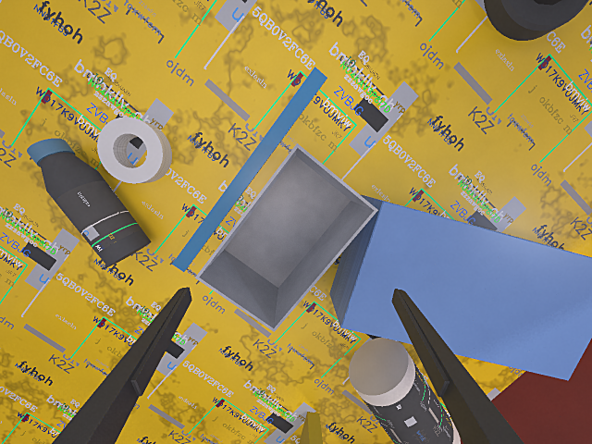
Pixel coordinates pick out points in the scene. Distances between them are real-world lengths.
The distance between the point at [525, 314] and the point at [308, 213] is 0.220 metres.
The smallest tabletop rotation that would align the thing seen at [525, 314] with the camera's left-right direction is 15 degrees.
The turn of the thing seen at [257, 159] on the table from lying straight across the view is 52 degrees.
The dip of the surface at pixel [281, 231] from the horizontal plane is 0 degrees.
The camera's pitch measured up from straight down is 11 degrees.
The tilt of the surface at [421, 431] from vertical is 84 degrees.
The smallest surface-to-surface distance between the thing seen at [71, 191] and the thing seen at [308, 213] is 0.069 metres.
